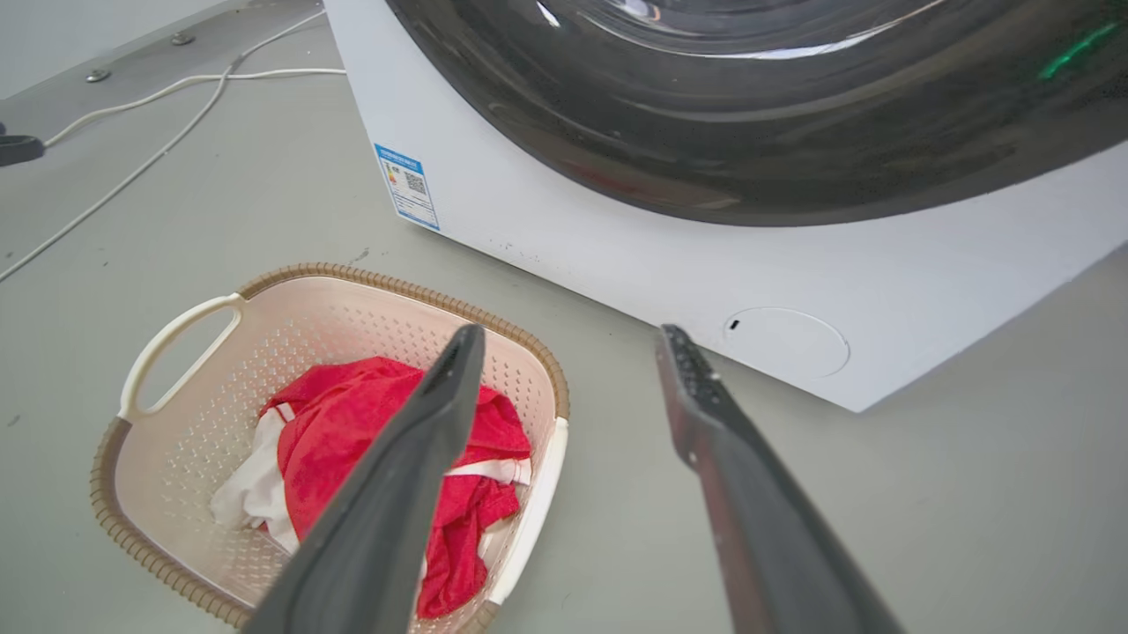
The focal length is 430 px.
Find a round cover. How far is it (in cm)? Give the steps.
Location: (787, 342)
Opposite edges: (728, 320), (843, 366)
Span in pixels = sqrt((843 - 728)**2 + (366 - 320)**2) = 124 px
Actual span ~ 12.0 cm
Distance = focal length * actual span / span in pixels = 430 * 12.0 / 124 = 41.6 cm
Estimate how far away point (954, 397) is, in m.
0.517
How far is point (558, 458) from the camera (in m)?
0.295
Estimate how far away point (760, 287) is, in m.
0.397
